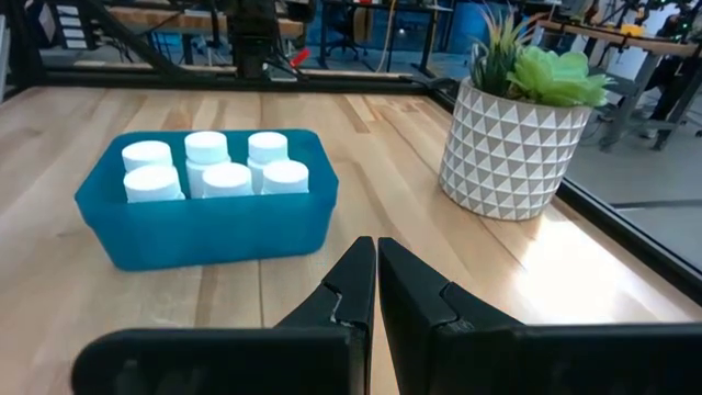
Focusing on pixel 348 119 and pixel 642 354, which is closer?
pixel 642 354

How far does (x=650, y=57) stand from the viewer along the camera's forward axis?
2880 mm

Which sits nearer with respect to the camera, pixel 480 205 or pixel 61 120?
pixel 480 205

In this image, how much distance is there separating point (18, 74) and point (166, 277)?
57.2 cm

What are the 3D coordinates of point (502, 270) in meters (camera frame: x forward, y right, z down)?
(0.318, 0.137, 0.066)

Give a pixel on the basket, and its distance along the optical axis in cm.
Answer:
[208, 237], 27.6 cm

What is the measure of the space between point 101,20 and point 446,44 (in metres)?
5.306

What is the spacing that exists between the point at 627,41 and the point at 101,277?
11.681 feet

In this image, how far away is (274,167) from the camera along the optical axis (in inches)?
11.40

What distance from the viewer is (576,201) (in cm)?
42.3

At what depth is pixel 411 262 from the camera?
0.283ft

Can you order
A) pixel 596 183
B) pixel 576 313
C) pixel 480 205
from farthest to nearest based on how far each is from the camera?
pixel 596 183
pixel 480 205
pixel 576 313

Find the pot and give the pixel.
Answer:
[510,143]

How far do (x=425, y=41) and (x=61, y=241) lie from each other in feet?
16.874

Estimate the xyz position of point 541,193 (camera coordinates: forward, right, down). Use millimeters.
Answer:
(368, 199, -3)

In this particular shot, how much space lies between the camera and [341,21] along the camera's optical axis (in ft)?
15.790

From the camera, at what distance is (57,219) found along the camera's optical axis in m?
0.320

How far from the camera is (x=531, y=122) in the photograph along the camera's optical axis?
0.327 meters

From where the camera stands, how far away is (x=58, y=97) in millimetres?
569
